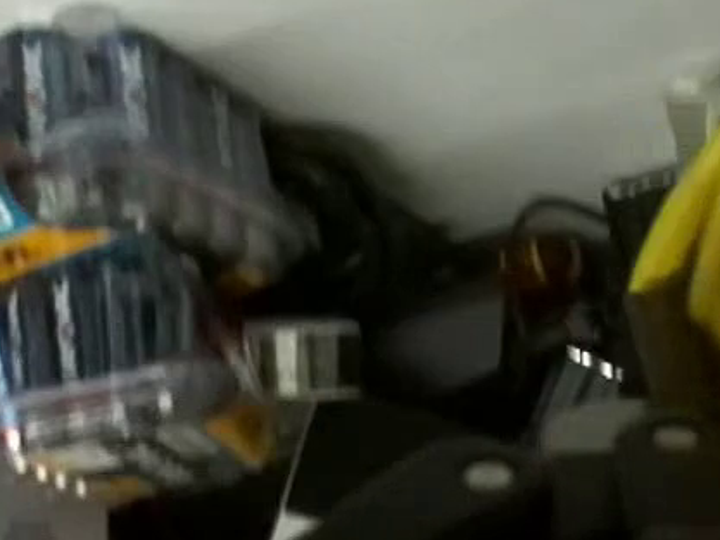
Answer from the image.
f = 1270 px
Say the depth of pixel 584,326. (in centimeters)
41.7
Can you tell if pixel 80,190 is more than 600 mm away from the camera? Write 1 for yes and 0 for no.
0
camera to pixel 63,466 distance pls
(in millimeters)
312
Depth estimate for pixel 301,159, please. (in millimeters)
395
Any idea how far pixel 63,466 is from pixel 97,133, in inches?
3.1
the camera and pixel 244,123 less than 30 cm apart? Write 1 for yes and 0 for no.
0
